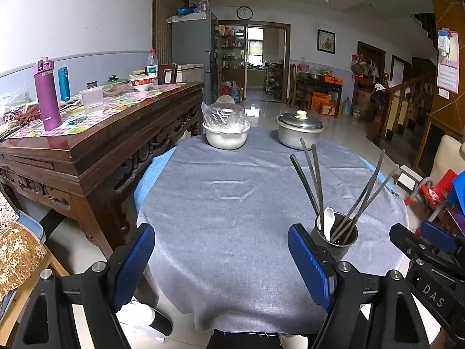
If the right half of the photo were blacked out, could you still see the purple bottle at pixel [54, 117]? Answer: Yes.
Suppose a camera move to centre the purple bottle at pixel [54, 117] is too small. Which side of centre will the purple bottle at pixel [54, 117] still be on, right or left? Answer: Left.
